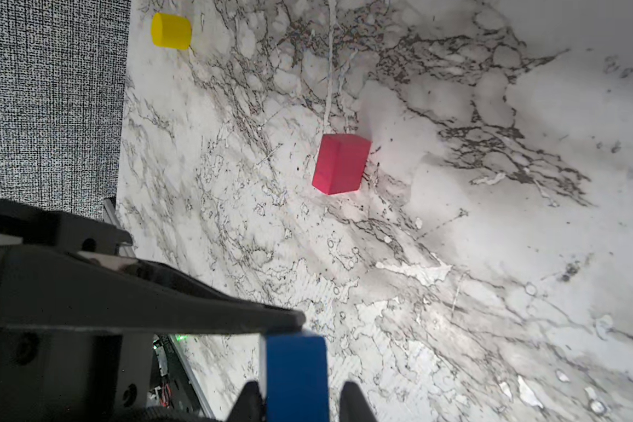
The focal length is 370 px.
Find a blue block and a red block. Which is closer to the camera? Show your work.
Blue block: pixel (293, 380), depth ~ 8.7 cm
Red block: pixel (344, 149), depth ~ 20.5 cm
Depths: 8.7 < 20.5
Answer: blue block
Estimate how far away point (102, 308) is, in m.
0.099
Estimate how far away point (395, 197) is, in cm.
21.2
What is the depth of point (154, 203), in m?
0.499
